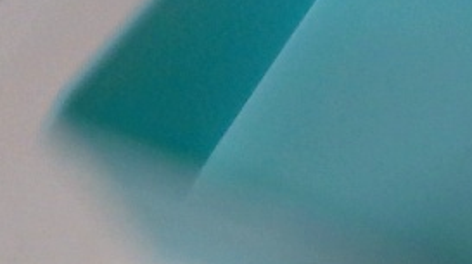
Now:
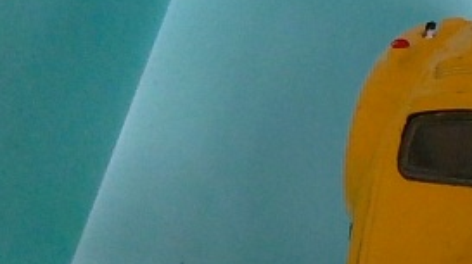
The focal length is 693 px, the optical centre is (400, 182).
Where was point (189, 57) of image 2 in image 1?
out of view
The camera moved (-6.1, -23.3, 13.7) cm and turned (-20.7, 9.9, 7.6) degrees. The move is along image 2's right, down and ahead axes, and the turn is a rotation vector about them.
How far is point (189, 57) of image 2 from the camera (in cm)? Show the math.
Match in image 1: out of view, so can't triangulate
Depth by eye ≈ 20.9 cm
